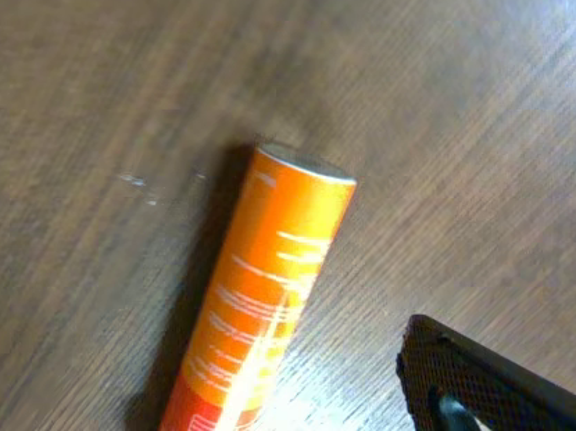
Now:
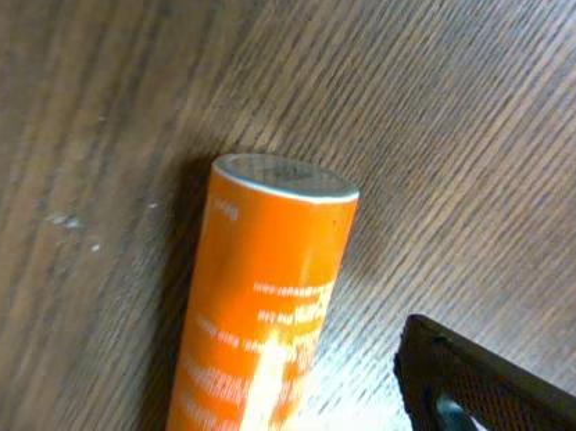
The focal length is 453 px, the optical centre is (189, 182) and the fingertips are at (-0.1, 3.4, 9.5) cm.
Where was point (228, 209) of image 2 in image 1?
[267, 179]
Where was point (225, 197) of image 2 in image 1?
[265, 170]
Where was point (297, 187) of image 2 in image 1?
[317, 170]
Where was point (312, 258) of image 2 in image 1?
[320, 221]
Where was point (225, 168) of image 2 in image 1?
[266, 151]
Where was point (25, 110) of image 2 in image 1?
[120, 93]
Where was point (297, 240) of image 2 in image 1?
[313, 206]
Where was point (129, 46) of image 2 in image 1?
[207, 58]
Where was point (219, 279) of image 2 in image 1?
[253, 230]
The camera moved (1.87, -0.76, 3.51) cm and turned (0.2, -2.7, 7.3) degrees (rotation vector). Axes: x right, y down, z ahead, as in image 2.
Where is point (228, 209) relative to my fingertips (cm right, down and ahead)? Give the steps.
Same point in image 1: (267, 179)
Lens distortion: small
Corrected for the turn = (267, 179) rotated by (-0.2, 2.7, -7.3) degrees = (288, 169)
Shift in x = 288 − 228 = 60 px
Pixels from centre = 288 − 189 = 99 px
Depth = (focal length × move right − pixels from centre × move ahead) ÷ shift = (453 × 1.87 − 99 × 3.51) ÷ 60 = (847.11 − 347.49) ÷ 60 = 499.62 ÷ 60 = 8.3 cm
Right of the camera = (x − centre x) × depth ÷ focal length = (228 − 189) × 8.3 ÷ 453 = 0.7 cm
Down from the camera = (y − centre y) × depth ÷ focal length = (209 − 182) × 8.3 ÷ 453 = 0.5 cm
From the fingertips = (right, down, depth) − fingertips = (0.7, 0.5, 8.3) − (-0.1, 3.4, 9.5) = (0.8, -2.9, -1.2) cm
Between the fingers? no
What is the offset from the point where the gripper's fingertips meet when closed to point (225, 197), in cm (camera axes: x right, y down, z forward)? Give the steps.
Same point in image 1: (265, 170)
Lens distortion: small
Corrected for the turn = (265, 170) rotated by (-0.2, 2.7, -7.3) degrees = (285, 160)
Shift in x = 285 − 225 = 60 px
Pixels from centre = 285 − 189 = 96 px
Depth = (focal length × move right − pixels from centre × move ahead) ÷ shift = (453 × 1.87 − 96 × 3.51) ÷ 60 = (847.11 − 336.96) ÷ 60 = 510.15 ÷ 60 = 8.5 cm
Right of the camera = (x − centre x) × depth ÷ focal length = (225 − 189) × 8.5 ÷ 453 = 0.7 cm
Down from the camera = (y − centre y) × depth ÷ focal length = (197 − 182) × 8.5 ÷ 453 = 0.3 cm
From the fingertips = (right, down, depth) − fingertips = (0.7, 0.3, 8.5) − (-0.1, 3.4, 9.5) = (0.8, -3.1, -1.0) cm
Between the fingers? no
